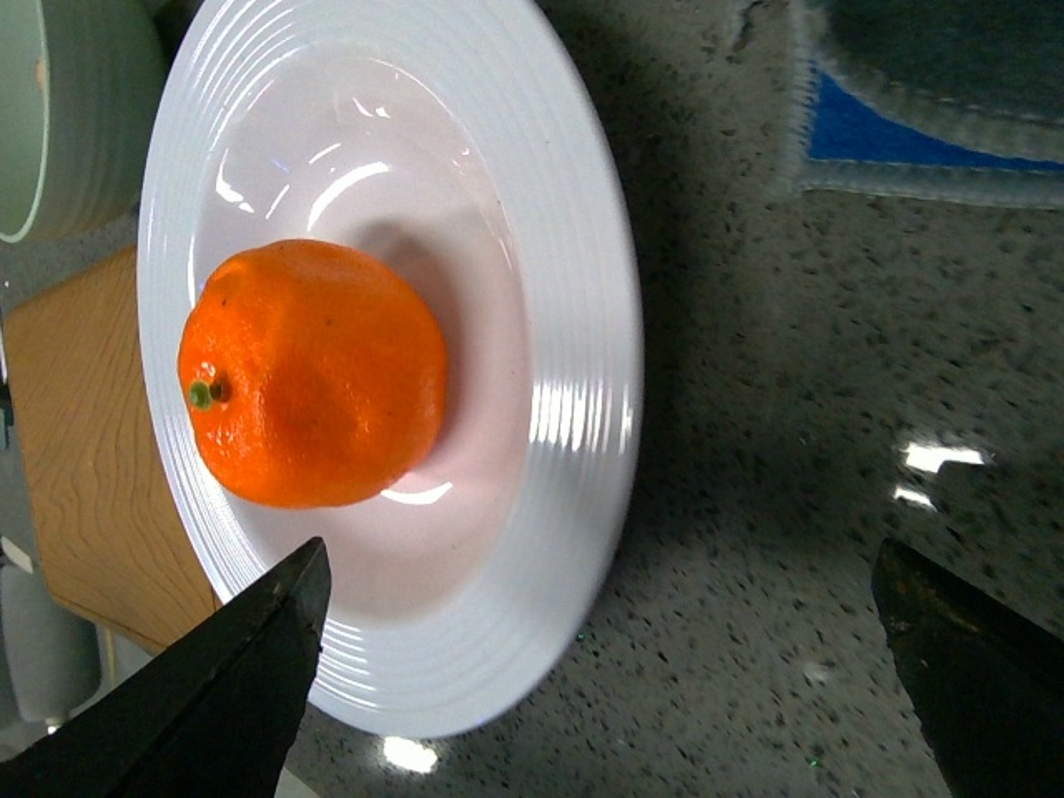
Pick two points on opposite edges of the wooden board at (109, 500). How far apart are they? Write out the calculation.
Physical size ~ 21.1 cm
Endpoints: (58, 285), (144, 645)
Size in pixels = sqrt((144 - 58)**2 + (645 - 285)**2) = 370 px
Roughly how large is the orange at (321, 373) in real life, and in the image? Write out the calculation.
Physical size ~ 6.9 cm
Endpoints: (178, 373), (444, 373)
Size in pixels = 444 - 178 = 266 px
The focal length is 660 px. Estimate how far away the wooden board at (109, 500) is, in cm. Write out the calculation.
Distance from the camera = focal length * physical size / size in pixels = 660 * 21.1 / 370 = 37.6 cm
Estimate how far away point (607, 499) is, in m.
0.12
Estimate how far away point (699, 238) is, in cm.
14.2
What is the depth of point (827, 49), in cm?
10.4
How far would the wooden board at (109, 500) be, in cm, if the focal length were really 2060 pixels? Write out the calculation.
Distance from the camera = focal length * physical size / size in pixels = 2060 * 21.1 / 370 = 117.5 cm
